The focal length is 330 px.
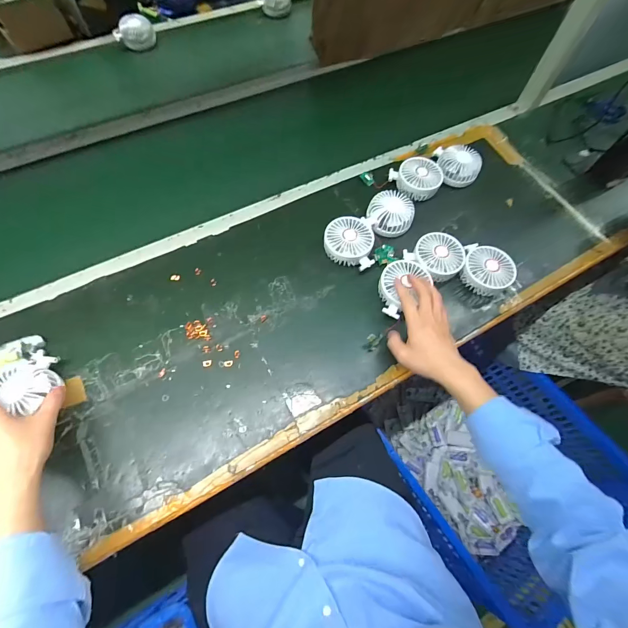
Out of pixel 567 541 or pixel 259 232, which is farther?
pixel 259 232

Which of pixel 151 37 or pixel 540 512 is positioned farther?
pixel 151 37

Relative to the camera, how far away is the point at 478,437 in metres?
0.439

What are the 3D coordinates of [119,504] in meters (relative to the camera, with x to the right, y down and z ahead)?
(-0.261, 0.256, 0.445)

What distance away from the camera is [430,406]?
113.1 cm

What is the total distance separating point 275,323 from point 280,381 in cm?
9.8

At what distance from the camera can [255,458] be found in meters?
0.473

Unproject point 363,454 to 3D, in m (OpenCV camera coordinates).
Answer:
(0.088, 0.252, 0.593)

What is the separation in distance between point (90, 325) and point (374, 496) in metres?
0.536

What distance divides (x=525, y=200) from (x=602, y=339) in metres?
0.339

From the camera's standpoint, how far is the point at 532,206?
68.2 centimetres

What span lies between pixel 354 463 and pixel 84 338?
19.47 inches

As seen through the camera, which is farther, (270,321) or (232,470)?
(270,321)

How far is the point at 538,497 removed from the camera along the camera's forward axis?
38.2 centimetres

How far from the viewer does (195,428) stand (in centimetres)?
49.0

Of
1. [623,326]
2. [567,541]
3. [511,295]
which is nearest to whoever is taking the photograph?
[567,541]

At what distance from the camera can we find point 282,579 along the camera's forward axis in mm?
484

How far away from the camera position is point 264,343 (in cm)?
54.1

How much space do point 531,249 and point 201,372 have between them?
64.8 cm

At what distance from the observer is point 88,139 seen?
2.420ft

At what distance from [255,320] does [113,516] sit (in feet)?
1.080

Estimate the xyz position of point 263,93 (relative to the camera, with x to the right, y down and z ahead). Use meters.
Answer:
(-0.132, -0.574, 0.861)

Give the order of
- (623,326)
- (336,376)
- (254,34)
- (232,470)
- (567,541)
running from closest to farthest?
(567,541), (232,470), (336,376), (623,326), (254,34)
